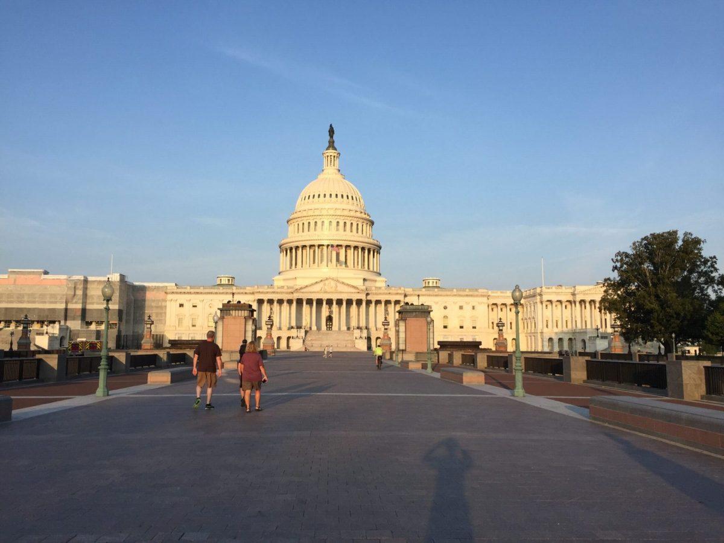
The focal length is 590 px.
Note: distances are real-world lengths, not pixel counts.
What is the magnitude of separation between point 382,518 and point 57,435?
8617 millimetres

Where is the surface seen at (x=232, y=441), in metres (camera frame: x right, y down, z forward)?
(-2.57, 3.38, 11.70)

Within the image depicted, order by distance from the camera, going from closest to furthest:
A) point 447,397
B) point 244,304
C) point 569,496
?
point 569,496 → point 447,397 → point 244,304

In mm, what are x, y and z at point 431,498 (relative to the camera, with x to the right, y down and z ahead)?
(901, 2964, 7676)

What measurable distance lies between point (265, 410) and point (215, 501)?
951cm

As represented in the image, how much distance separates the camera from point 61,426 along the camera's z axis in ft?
44.2

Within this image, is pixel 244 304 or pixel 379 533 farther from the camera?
pixel 244 304

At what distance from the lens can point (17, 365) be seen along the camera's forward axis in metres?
25.8

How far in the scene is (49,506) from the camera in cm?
721

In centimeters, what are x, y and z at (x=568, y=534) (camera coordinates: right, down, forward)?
(222, 283, 633)

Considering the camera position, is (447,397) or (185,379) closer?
(447,397)

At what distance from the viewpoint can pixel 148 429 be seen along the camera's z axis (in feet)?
43.4

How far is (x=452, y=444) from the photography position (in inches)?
452

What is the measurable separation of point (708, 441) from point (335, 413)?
8.83 metres

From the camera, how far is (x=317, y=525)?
6.55m

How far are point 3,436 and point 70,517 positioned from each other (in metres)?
6.65

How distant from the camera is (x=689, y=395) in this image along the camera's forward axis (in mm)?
20188

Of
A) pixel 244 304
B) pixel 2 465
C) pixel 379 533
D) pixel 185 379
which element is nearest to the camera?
pixel 379 533

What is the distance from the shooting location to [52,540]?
19.8 ft

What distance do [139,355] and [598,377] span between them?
29563 millimetres

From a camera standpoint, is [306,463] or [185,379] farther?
[185,379]

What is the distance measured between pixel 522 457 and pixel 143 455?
6.61 m

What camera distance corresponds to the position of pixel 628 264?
6519cm
